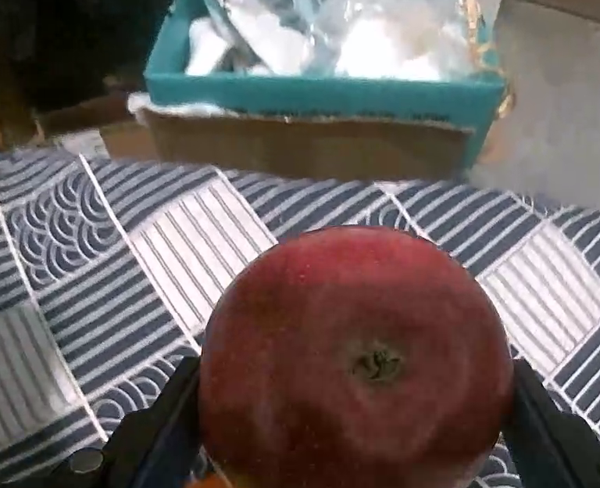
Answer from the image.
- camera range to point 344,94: 16.8 inches
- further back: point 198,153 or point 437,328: point 198,153
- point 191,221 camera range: 11.4 inches
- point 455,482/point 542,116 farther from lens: point 542,116
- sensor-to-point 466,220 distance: 11.3 inches
